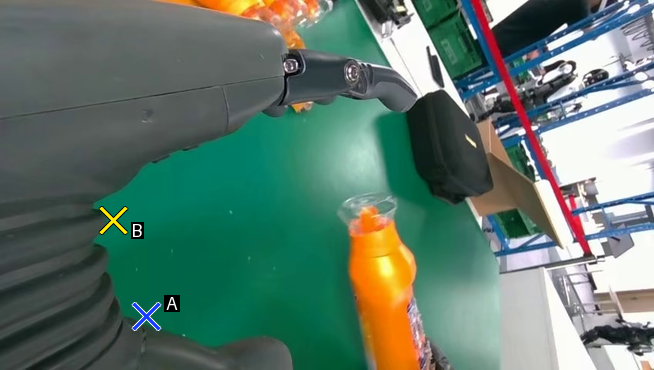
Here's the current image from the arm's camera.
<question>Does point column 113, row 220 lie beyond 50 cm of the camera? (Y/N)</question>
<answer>N.</answer>
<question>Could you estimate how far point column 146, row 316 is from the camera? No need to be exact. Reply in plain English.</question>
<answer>It's about 23 cm away.</answer>
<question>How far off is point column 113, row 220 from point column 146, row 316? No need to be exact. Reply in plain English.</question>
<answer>Close to 7 cm.</answer>
